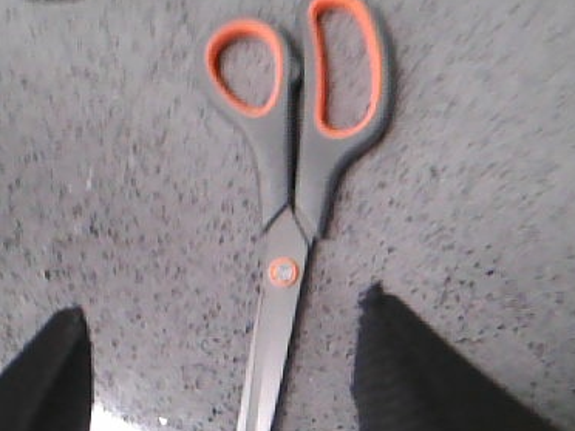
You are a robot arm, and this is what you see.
- Say the depth of the spot at pixel 368,297. A rough figure will do.
- Somewhere near 27 centimetres.
- What is the distance between the camera and the spot at pixel 306,230? A rough figure will do.
- The camera is 28 centimetres from the spot at pixel 306,230.
- Give me the direct distance from the spot at pixel 292,331 to the spot at pixel 456,371. A rough figure will do.
- Straight line: 18 centimetres.
